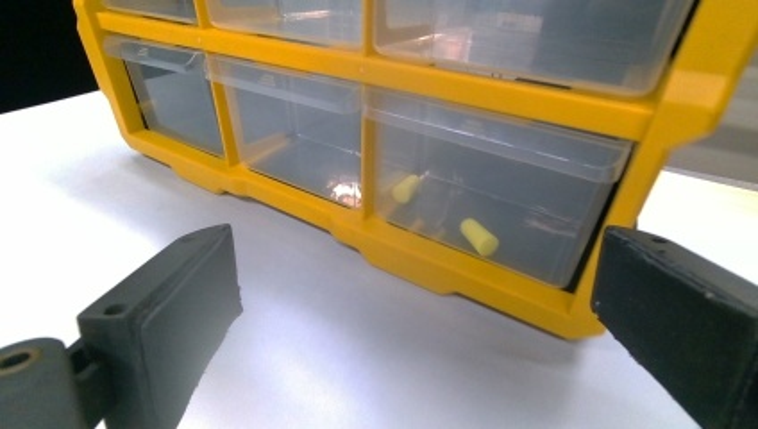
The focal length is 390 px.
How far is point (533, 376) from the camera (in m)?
0.18
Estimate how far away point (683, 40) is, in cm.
11.8
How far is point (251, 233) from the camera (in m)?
0.26
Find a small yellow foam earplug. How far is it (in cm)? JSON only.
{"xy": [480, 236], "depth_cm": 20.1}
